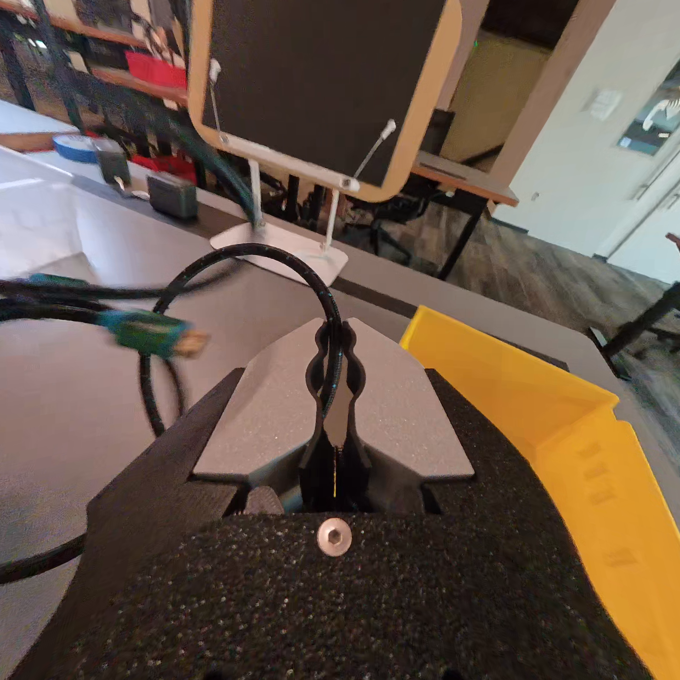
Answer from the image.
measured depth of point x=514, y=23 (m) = 4.51
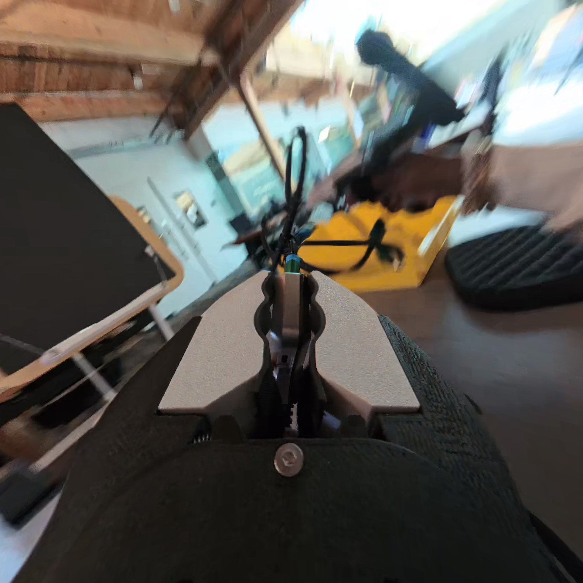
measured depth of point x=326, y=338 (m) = 0.08
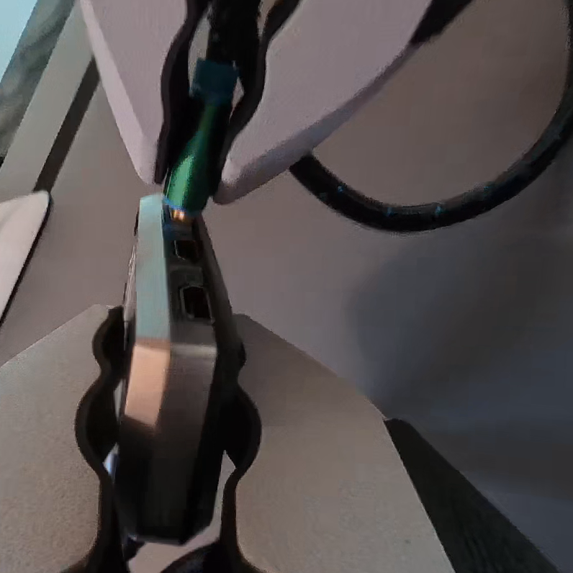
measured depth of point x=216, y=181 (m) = 0.14
